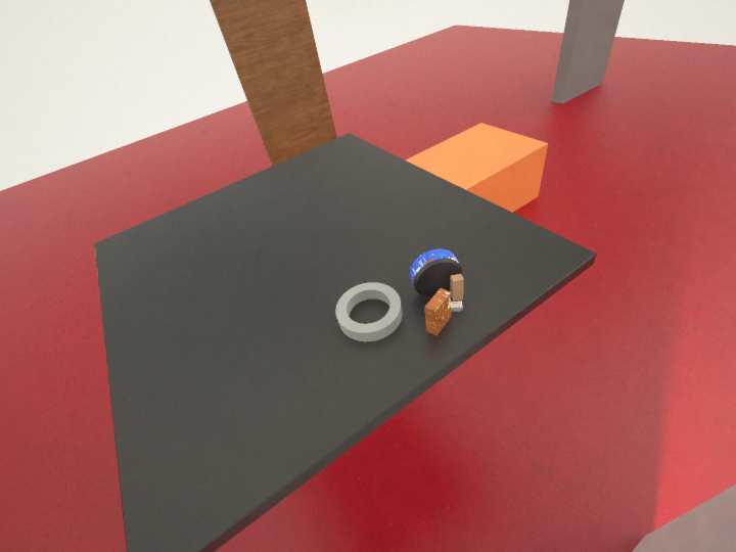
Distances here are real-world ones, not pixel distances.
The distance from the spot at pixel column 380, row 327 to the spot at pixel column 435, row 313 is 94mm.
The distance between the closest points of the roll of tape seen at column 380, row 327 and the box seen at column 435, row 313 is 48mm.
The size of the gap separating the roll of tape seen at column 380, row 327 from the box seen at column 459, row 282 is 88mm.
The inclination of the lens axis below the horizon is 43°.
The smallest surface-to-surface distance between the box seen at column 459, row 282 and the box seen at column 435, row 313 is 31mm.
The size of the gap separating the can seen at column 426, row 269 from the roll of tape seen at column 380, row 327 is 30mm.
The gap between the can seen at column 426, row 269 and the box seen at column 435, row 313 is 35mm.
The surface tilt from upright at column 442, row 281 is 0°.
